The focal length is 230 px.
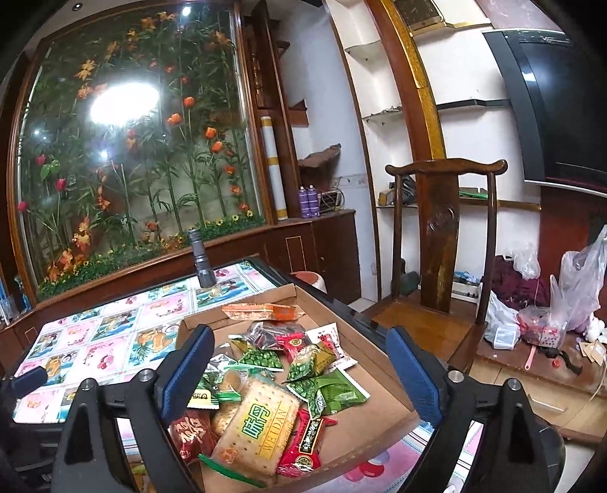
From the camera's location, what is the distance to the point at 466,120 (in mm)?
735

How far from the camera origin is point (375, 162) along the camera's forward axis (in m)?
1.168

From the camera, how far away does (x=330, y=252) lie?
1.641 meters

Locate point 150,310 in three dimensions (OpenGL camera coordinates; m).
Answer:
(-0.368, -0.118, -0.480)

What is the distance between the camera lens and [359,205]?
1636mm

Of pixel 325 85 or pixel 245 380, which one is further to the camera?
pixel 325 85

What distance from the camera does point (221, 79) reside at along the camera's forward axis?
120.0 centimetres

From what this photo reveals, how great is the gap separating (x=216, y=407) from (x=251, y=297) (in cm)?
23.1

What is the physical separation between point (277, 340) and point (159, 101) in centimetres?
158.8

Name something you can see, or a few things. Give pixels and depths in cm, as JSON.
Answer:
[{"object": "upright grey flashlight", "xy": [202, 262], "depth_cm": 55.7}, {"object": "wooden chair", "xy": [440, 235], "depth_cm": 66.6}, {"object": "packets", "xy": [262, 421], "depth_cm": 15.4}]

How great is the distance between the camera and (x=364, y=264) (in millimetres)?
1766

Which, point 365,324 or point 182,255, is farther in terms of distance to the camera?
point 182,255

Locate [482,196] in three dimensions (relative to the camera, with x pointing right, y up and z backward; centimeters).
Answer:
(86.0, 30.8, -81.6)

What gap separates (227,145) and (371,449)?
1623mm

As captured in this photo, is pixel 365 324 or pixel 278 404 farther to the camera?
pixel 365 324

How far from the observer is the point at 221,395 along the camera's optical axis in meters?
0.172

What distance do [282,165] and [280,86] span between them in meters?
0.631

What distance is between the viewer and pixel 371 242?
1638mm
